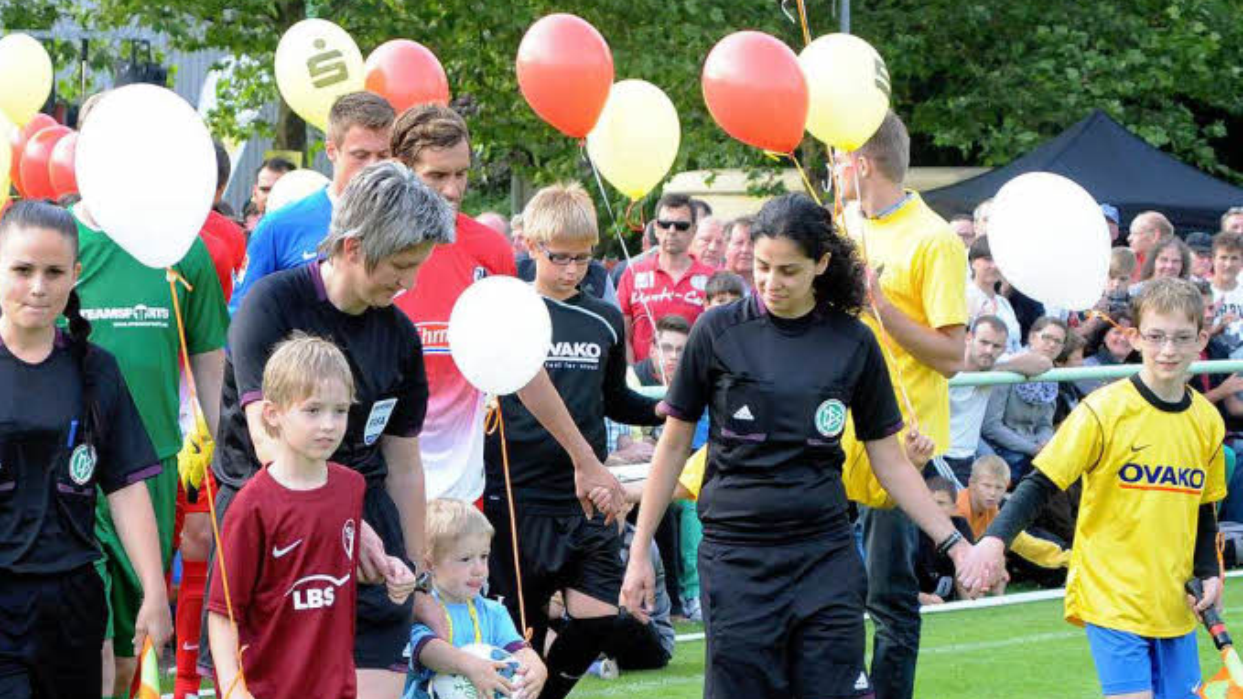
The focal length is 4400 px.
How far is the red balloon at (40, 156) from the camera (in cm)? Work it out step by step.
Opposite edges: (44, 126), (43, 197)
Physical span: about 36.7 cm
Span in pixels = sqrt((44 - 43)^2 + (197 - 126)^2) = 71 px
Distance from the camera = focal length * physical span / span in pixels = 4400 * 36.7 / 71 = 2274.4 cm
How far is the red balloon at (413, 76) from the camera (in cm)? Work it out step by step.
Opposite edges: (365, 84), (449, 84)
Physical span: about 34.8 cm
Span in pixels = 449 - 365 = 84 px
Distance from the camera = focal length * physical span / span in pixels = 4400 * 34.8 / 84 = 1822.9 cm
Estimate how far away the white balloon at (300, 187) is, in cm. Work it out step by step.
Opposite edges: (264, 207), (328, 178)
Physical span: about 30.1 cm
Span in pixels = sqrt((328 - 264)^2 + (207 - 178)^2) = 70 px
Distance from the camera = focal length * physical span / span in pixels = 4400 * 30.1 / 70 = 1892.0 cm
